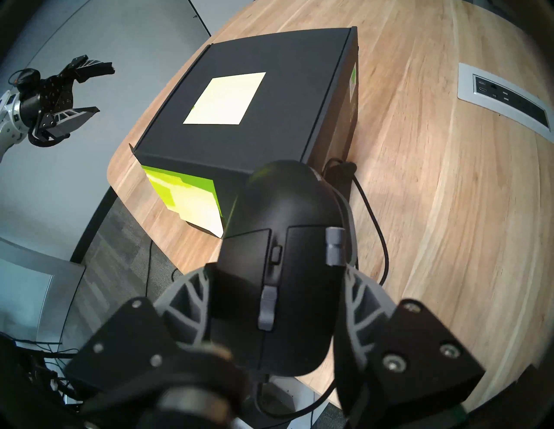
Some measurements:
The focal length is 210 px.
Operator: Planning a pinch grasp on the black mouse at [279, 271]: how wide is it?
A. 11.8 centimetres
B. 6.3 centimetres
Robot: B
Operator: distance the black box at [301, 116] and the black mouse at [279, 271]
A. 20.6 centimetres
B. 8.9 centimetres
C. 13.5 centimetres
D. 31.2 centimetres
Robot: C
Operator: how long the black mouse at [279, 271] in real life
A. 33.8 centimetres
B. 6.1 centimetres
C. 10.8 centimetres
D. 19.1 centimetres
Robot: C
